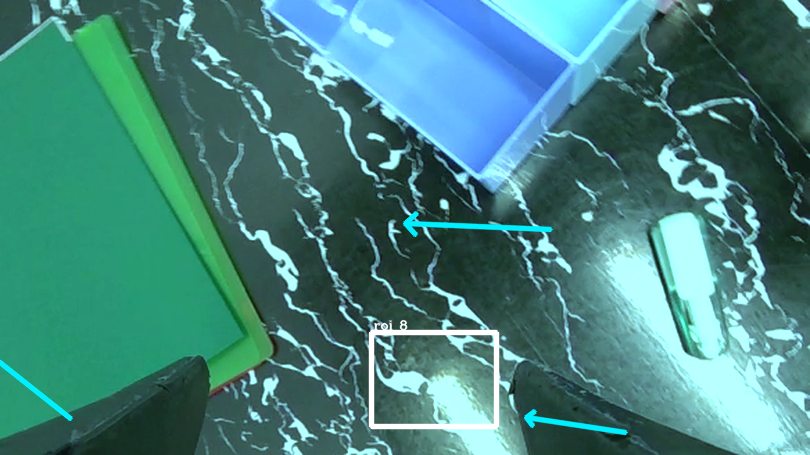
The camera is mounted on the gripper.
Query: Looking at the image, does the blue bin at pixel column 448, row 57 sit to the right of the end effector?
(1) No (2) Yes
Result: 2
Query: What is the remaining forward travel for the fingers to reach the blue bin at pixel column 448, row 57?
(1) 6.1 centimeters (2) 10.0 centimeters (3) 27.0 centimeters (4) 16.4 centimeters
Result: 3
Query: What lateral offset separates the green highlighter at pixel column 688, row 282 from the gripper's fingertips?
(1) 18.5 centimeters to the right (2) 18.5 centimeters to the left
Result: 1
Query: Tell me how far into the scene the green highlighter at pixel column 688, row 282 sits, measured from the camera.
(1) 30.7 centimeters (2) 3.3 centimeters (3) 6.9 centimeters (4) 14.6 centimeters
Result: 1
